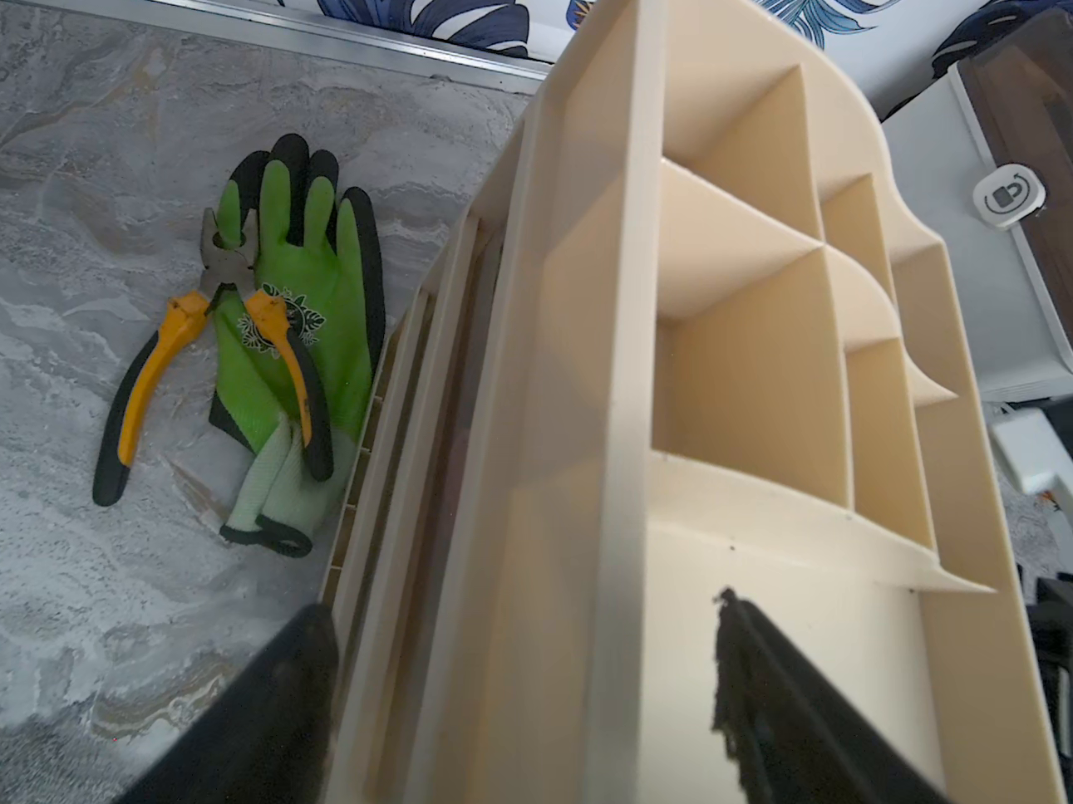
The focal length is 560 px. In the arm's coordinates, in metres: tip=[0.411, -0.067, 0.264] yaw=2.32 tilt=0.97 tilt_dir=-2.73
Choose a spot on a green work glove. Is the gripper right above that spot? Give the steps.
Green work glove: at (307, 296)
Where the gripper would land: (531, 635)
Offset right in the picture ≈ -0.038 m
Offset up in the picture ≈ 0.160 m
Picture right, in the arm's axes = (cos(yaw), sin(yaw)) = (cos(2.32), sin(2.32)) = (-0.681, 0.732)
Picture up, in the arm's axes = (-sin(yaw), cos(yaw)) = (-0.732, -0.681)
Move = offset right × picture right + offset up × picture up = -0.038 × (-0.681, 0.732) + 0.160 × (-0.732, -0.681) = (-0.091, -0.137) m
Target = tip + move = (0.411, -0.067) + (-0.091, -0.137) = (0.320, -0.204) m
Length of the move = √((-0.091)² + (-0.137)²) = 0.164 m
Lined up (within 0.02 m)? 0.164 ≥ 0.02, so no
